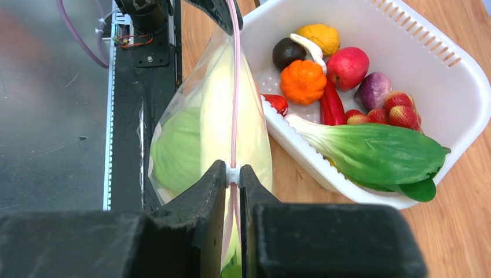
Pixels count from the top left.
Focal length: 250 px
the orange toy pumpkin at column 302, row 77 range from camera = 422 mm
the orange toy pumpkin at column 302, row 77 physical width = 77 mm
the white tub at column 432, row 70 ↔ the orange toy pumpkin at column 302, row 77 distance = 202 mm
the white tub at column 432, row 70 depth from viewpoint = 391 mm
